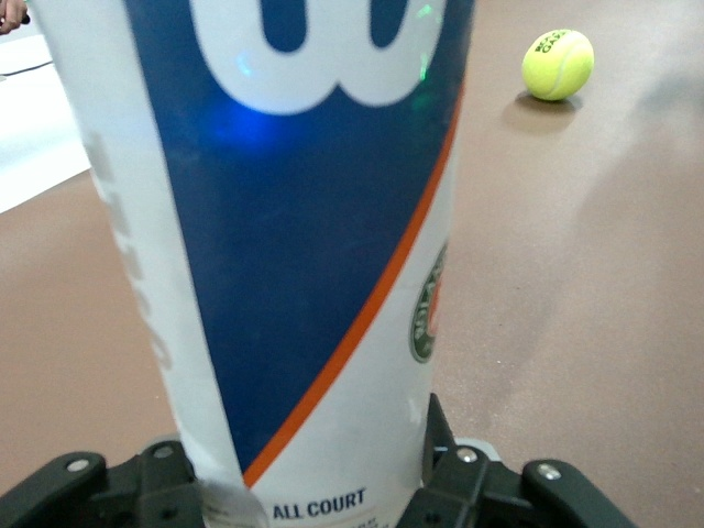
Input: need to line up on the tennis ball can, how much each way
Answer in inches.
Output: 0 in left; 4 in up
Input: Along the approach axis only, how far from the fingertips to the yellow tennis ball in inches?
Output: 11 in
Input: Right or left: which way to slide the gripper toward the yellow tennis ball?
Output: right
